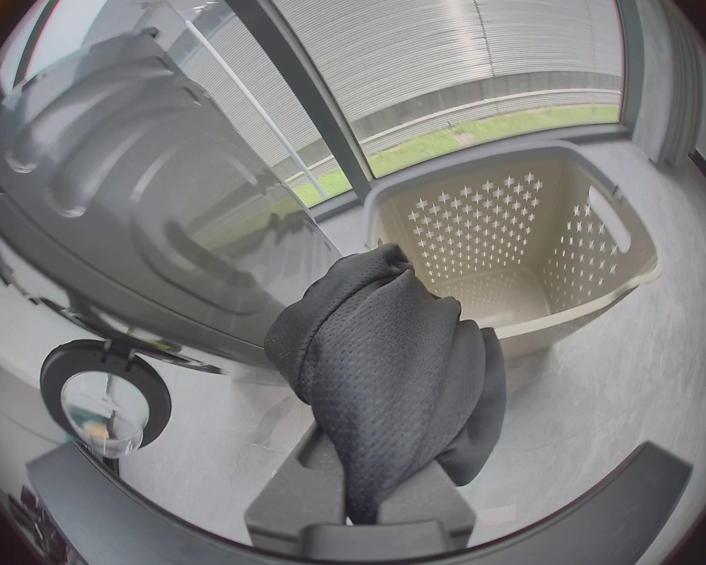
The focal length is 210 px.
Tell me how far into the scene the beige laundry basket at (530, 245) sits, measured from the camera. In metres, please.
~0.386 m
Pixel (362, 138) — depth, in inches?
~27.5 in
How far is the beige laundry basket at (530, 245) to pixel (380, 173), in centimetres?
~65.7 cm
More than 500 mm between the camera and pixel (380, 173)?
yes
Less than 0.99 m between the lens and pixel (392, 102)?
yes
